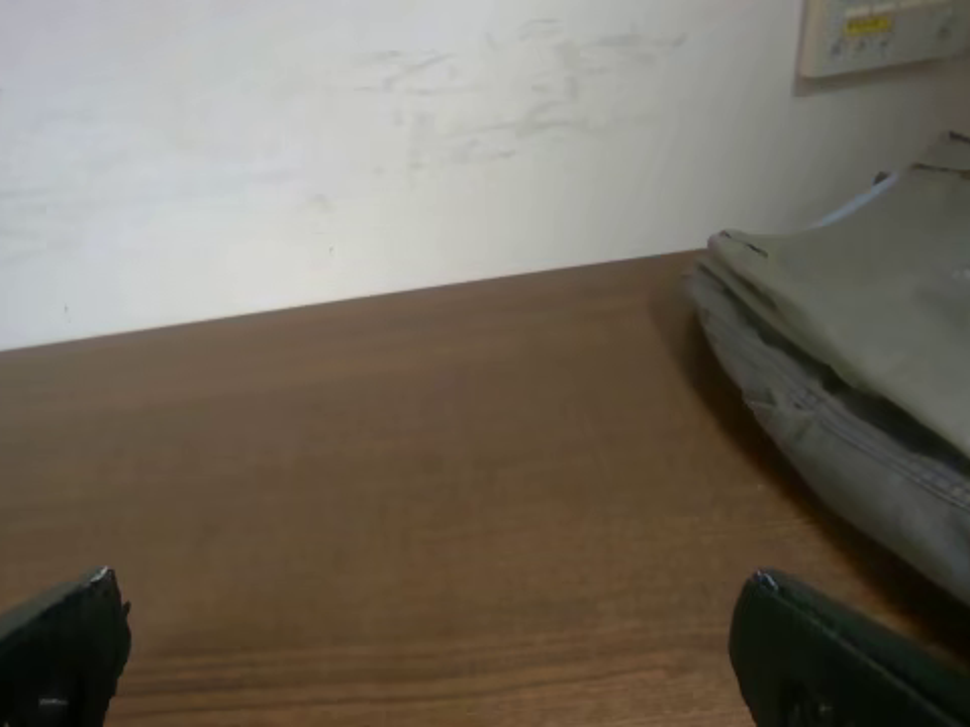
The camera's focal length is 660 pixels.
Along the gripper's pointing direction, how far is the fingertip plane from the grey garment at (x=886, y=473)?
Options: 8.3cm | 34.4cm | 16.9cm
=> 16.9cm
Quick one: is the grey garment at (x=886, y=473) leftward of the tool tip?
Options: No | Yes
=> No
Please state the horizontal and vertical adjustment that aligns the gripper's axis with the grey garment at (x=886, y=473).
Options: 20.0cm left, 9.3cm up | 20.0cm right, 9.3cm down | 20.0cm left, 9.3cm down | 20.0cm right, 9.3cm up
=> 20.0cm right, 9.3cm down
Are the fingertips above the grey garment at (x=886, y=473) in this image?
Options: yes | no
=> no
